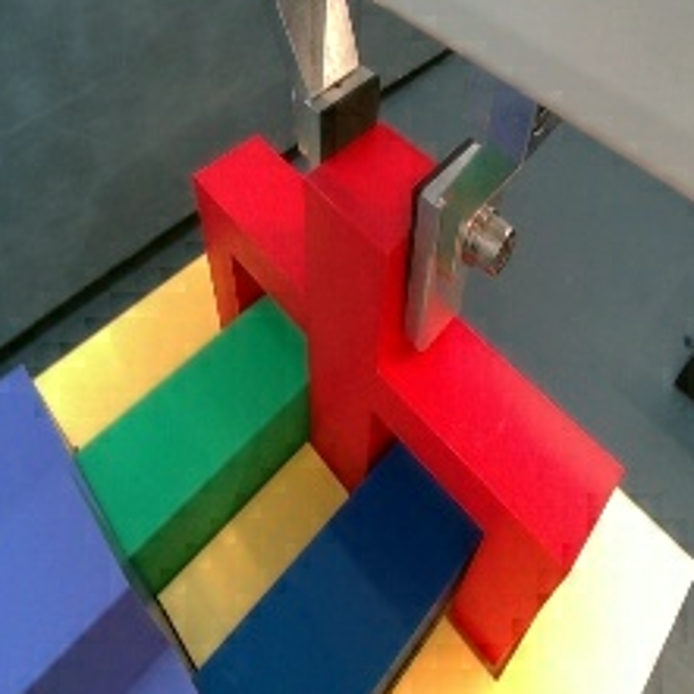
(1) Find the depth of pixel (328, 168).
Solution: about 130 millimeters
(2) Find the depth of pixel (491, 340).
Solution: about 299 millimeters
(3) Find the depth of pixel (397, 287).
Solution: about 124 millimeters
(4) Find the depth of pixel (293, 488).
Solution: about 191 millimeters
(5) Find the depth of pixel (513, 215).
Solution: about 356 millimeters
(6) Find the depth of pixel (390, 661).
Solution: about 136 millimeters
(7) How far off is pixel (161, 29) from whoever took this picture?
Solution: about 320 millimeters
